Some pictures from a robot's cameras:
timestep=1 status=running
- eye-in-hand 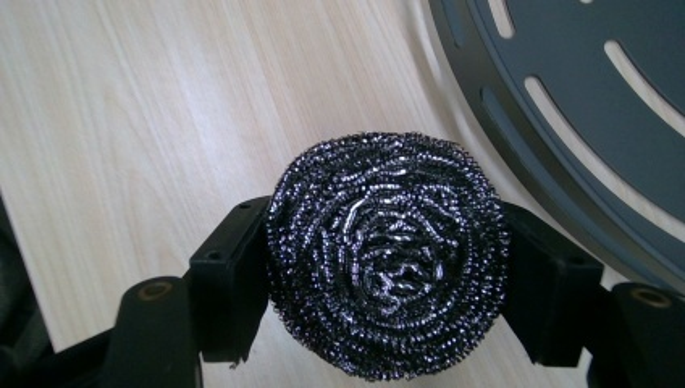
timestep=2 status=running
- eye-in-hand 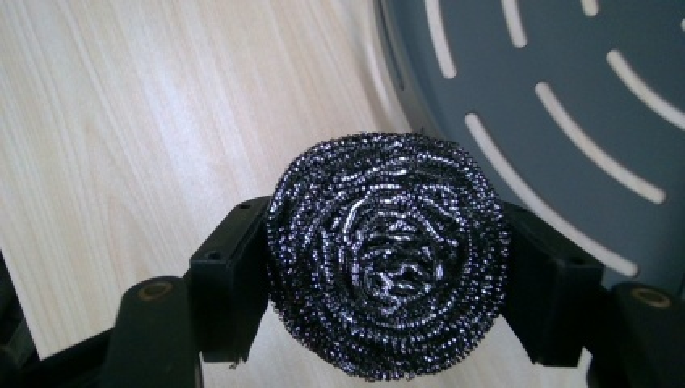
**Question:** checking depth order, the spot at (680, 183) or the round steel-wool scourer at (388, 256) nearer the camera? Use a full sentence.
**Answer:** Of the spot at (680, 183) and the round steel-wool scourer at (388, 256), the lower depth value goes to the round steel-wool scourer at (388, 256).

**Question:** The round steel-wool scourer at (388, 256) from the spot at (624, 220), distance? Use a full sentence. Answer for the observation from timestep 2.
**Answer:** The distance from the round steel-wool scourer at (388, 256) to the spot at (624, 220) is 181mm.

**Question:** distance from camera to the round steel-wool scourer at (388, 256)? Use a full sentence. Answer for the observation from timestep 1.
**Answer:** The camera's distance to the round steel-wool scourer at (388, 256) comes out to 64mm.

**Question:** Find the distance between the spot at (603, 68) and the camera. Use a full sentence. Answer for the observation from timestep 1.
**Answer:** Relative to the camera, the spot at (603, 68) sits at a depth of 164mm.

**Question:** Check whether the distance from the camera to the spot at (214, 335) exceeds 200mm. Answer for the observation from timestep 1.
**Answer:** no

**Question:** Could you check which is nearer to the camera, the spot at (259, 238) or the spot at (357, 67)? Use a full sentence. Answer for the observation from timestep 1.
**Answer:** In the comparison between the spot at (259, 238) and the spot at (357, 67), the closer to the camera is the spot at (259, 238).

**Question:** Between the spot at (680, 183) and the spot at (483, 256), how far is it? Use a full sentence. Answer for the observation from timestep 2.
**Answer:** The segment joining the spot at (483, 256) and the spot at (680, 183) has a length of 185mm.

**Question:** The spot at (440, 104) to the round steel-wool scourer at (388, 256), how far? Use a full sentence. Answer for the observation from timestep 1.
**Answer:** The real-world distance between the spot at (440, 104) and the round steel-wool scourer at (388, 256) is approximately 125mm.

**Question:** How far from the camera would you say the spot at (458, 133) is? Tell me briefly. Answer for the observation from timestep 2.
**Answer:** The scene depth at the spot at (458, 133) is 185mm.

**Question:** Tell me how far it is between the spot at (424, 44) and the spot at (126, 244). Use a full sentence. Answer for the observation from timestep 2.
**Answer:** Measured point to point, the spot at (424, 44) and the spot at (126, 244) are 195mm apart.

